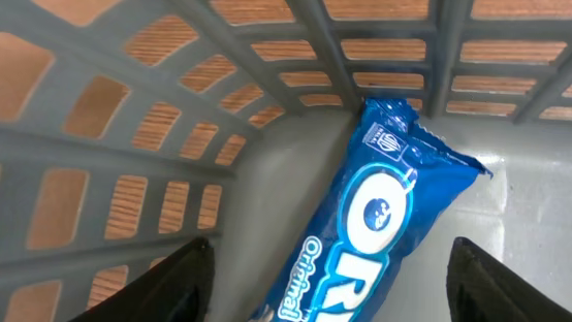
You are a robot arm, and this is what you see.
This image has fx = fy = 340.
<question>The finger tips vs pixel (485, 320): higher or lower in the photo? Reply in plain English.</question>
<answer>The finger tips are higher in the photo.</answer>
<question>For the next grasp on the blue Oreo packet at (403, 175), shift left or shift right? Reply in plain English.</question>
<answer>For alignment with the blue Oreo packet at (403, 175), the direction of travel is right.</answer>
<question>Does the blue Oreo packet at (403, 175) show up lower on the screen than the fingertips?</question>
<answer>No.</answer>
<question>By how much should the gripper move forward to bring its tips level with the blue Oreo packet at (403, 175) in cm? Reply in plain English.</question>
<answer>Depth-wise, along the approach, the blue Oreo packet at (403, 175) lies in front of the fingers by 2.7 cm.</answer>
